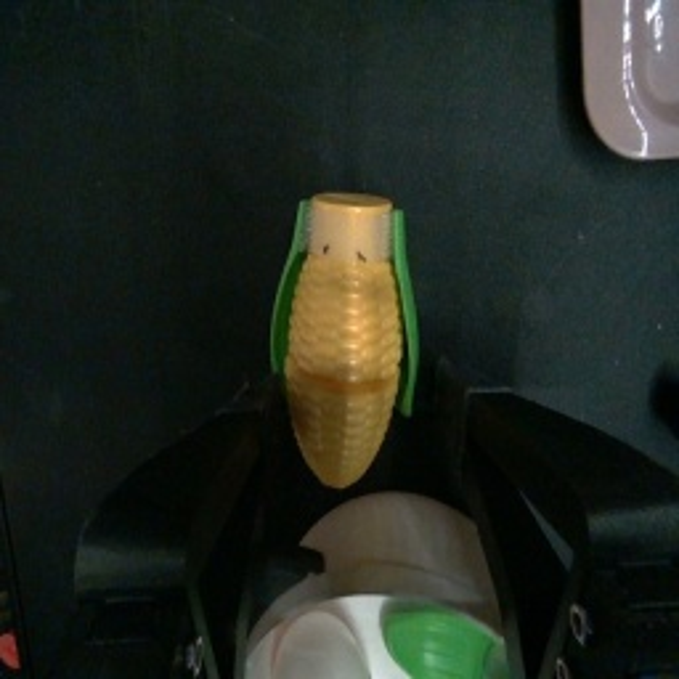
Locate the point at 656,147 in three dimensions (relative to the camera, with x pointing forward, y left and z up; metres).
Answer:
(0.128, -0.098, 0.044)

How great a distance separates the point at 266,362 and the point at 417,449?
0.207ft

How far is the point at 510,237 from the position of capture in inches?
5.62

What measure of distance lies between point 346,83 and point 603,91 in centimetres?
8.1

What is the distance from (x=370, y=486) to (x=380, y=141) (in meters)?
0.10

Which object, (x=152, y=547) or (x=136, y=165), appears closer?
(x=152, y=547)

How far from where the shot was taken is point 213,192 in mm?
153

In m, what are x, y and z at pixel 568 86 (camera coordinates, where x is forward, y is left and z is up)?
(0.133, -0.073, 0.061)

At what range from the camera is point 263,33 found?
0.469ft

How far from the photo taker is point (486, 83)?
13.7 cm

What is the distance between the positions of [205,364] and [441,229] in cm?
9.8

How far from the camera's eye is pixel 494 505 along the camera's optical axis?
11.4 cm

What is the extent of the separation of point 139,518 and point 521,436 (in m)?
0.08

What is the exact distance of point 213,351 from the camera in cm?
16.3

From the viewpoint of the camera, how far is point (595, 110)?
0.418 ft

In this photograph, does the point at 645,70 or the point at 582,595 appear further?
the point at 645,70

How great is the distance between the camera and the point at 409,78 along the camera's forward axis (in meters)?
0.14

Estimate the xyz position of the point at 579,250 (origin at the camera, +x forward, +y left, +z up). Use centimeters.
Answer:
(14.0, -8.1, 2.2)

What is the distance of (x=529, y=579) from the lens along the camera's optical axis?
103 mm

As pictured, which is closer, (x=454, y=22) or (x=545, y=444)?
(x=545, y=444)
